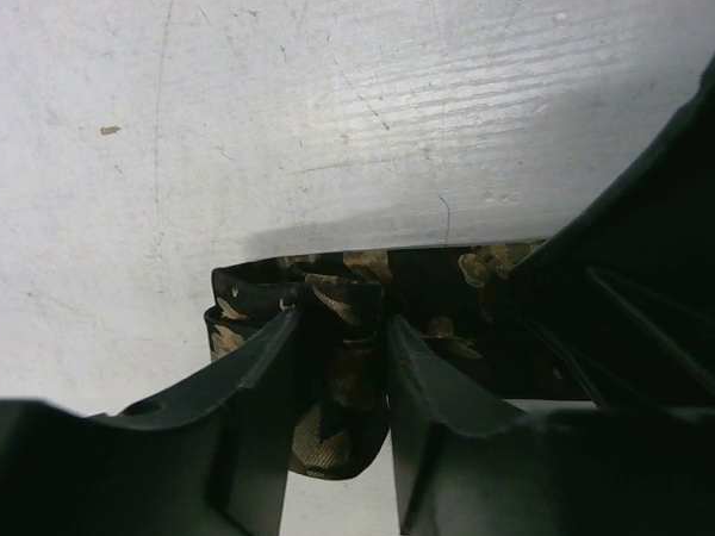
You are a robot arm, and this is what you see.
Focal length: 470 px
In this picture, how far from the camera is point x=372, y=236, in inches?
7
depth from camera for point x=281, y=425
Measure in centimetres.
12
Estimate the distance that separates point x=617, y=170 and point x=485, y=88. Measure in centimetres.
5
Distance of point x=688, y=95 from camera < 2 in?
Nope
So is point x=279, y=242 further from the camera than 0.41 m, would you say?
Nope
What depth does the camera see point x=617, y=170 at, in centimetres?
14
